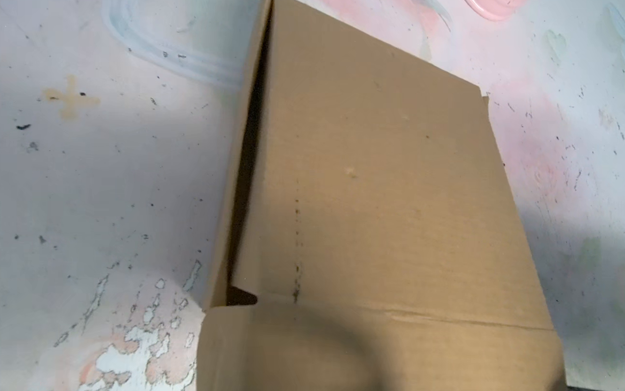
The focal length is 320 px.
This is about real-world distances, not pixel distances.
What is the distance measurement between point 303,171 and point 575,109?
15.71 inches

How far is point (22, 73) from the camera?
6.89 inches

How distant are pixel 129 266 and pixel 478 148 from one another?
0.677 feet

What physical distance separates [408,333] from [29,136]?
20.1 centimetres

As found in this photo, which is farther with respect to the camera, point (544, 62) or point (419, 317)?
point (544, 62)

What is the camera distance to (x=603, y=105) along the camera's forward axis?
408mm

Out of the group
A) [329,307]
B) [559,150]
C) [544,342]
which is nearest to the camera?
[329,307]

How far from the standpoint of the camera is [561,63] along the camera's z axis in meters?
0.39

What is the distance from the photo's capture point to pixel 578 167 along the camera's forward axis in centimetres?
35.7

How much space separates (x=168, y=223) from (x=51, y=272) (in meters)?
0.06

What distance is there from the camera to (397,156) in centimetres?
16.1

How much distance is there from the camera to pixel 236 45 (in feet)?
0.75

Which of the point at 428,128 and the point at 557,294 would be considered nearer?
the point at 428,128

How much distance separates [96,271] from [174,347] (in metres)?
0.05

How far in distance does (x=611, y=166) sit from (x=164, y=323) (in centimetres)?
49.0

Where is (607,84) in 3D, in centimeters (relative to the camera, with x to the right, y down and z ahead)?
(36.5, -12.6, 42.2)

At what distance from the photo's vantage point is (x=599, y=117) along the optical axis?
1.306 ft

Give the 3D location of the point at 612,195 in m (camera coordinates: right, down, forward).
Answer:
(0.343, 0.002, 0.373)

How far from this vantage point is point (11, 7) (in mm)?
182

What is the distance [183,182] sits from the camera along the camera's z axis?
0.625 feet

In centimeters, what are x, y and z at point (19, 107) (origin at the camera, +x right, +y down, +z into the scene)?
(-14.8, -4.1, 17.0)

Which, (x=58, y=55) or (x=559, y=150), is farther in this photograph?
(x=559, y=150)

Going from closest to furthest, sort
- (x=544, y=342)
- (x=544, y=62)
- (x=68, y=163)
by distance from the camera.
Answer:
(x=544, y=342) < (x=68, y=163) < (x=544, y=62)
